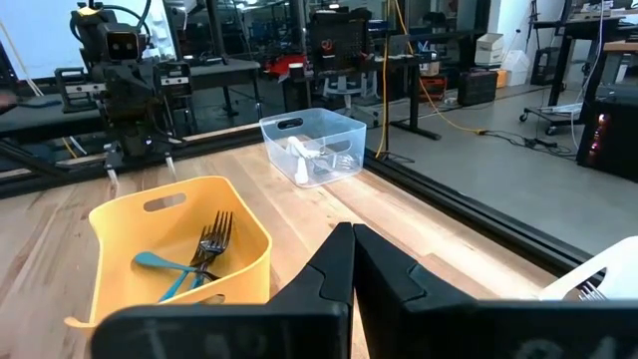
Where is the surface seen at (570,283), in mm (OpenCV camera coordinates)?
(177, 75, 230)

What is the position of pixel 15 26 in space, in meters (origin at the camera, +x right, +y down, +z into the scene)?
(-2.173, -1.076, 2.254)

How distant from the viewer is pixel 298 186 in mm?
538

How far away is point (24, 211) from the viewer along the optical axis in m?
0.527

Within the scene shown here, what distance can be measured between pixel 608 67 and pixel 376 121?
211.7cm

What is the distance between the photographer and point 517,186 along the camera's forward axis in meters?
2.296

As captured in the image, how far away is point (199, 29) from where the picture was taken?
146.1 centimetres

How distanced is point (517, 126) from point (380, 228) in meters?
3.764

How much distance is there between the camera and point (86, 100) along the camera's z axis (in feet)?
1.539

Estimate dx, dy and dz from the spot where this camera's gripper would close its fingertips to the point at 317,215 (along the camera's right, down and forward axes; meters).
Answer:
(-0.021, 0.031, 0.341)

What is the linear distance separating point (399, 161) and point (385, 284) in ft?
9.539

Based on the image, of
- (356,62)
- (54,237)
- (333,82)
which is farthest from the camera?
(333,82)

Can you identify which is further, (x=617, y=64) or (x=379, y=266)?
(x=617, y=64)

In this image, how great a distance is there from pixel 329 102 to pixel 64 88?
3484 millimetres

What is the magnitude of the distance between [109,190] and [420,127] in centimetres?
351.0

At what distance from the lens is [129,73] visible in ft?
1.570

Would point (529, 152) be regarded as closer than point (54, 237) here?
No

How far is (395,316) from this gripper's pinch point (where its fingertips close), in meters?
0.048

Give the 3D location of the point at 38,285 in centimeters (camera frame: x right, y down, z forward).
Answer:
(-32.1, 11.8, 35.8)

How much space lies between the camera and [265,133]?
65.3 cm

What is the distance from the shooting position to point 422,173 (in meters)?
2.649

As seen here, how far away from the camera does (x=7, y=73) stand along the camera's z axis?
235.4 centimetres

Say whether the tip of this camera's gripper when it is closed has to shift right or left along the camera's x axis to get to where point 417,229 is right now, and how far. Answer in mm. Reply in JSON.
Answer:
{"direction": "right", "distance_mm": 104}

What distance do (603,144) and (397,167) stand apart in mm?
2708

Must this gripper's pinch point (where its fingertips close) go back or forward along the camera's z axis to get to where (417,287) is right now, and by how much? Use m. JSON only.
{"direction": "back", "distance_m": 0.046}

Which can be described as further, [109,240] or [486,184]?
[486,184]

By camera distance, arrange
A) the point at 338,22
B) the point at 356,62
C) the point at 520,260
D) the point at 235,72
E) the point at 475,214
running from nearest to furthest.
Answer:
the point at 520,260 → the point at 475,214 → the point at 235,72 → the point at 338,22 → the point at 356,62
